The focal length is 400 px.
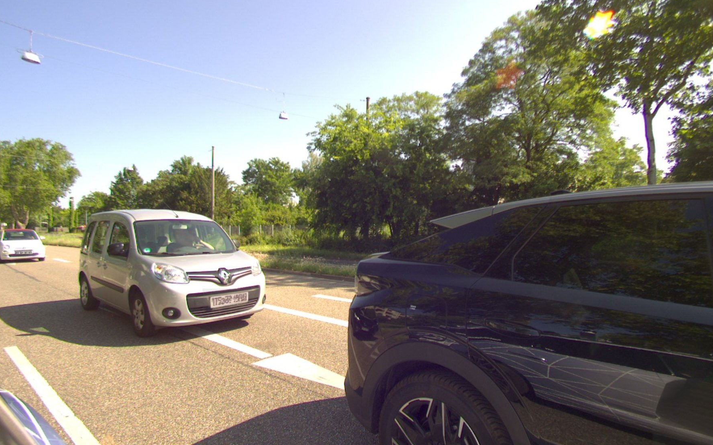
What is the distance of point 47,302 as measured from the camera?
8.18 m

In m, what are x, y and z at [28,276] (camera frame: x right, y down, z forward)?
(-10.56, 1.69, 12.91)

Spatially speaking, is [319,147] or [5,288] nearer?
[5,288]

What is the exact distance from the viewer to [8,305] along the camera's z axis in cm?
777

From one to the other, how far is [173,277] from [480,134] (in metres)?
15.6

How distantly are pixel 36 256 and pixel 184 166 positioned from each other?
40.5m

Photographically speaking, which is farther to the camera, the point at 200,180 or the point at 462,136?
the point at 200,180

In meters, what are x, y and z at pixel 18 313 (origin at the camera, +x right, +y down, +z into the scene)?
(-5.92, 1.55, 7.03)

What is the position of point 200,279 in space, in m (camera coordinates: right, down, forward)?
(-2.07, 0.73, 5.32)

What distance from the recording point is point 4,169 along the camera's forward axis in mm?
70367

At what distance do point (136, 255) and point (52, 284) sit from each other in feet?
24.4

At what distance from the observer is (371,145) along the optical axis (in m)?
22.1

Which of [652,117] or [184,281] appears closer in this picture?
[184,281]

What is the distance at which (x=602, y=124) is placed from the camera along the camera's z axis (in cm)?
2109

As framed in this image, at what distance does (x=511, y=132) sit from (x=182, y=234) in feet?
51.4

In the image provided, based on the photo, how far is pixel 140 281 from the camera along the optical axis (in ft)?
17.4

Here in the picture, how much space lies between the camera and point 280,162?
2452 inches

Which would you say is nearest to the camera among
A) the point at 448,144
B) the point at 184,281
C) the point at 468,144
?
the point at 184,281

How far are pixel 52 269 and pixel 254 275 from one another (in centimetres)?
1316

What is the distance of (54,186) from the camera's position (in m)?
76.7

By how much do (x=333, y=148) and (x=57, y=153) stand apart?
79.4 meters

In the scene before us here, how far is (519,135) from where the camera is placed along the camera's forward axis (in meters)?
20.7

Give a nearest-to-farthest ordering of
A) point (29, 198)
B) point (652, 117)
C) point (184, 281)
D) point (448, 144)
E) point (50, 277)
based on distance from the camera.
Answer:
point (184, 281) → point (50, 277) → point (652, 117) → point (448, 144) → point (29, 198)
